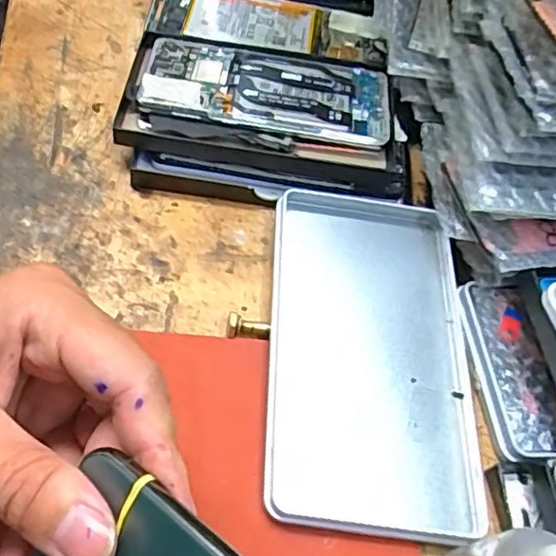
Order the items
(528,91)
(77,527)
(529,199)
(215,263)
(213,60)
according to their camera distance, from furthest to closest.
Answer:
(213,60)
(215,263)
(529,199)
(528,91)
(77,527)

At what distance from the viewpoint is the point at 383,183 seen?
38.2 cm

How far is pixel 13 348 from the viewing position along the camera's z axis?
0.592ft

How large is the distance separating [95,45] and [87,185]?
0.14 metres

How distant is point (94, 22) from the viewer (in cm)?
45.0

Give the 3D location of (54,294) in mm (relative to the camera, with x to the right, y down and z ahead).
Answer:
(-71, 5, 186)

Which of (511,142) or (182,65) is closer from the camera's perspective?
(511,142)

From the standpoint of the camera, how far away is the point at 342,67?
417mm

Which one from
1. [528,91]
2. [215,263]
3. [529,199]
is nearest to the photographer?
[528,91]

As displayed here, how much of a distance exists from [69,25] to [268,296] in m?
0.27

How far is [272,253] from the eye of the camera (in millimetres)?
371

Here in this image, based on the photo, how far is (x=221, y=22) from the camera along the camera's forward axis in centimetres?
43.3

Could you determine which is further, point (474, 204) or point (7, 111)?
point (7, 111)

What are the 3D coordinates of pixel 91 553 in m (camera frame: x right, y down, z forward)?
(-0.051, 0.075, 0.165)

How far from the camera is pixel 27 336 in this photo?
0.18 meters

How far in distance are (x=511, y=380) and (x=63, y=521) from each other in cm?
24.6

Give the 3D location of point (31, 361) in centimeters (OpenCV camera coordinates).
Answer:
(-7.7, 2.6, 18.4)

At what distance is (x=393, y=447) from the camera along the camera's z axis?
319 millimetres

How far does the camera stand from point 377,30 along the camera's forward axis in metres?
0.45

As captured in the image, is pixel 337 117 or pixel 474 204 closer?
pixel 474 204

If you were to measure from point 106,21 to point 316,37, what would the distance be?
16.1 centimetres

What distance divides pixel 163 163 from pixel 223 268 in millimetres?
80

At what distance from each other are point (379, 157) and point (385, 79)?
0.06m
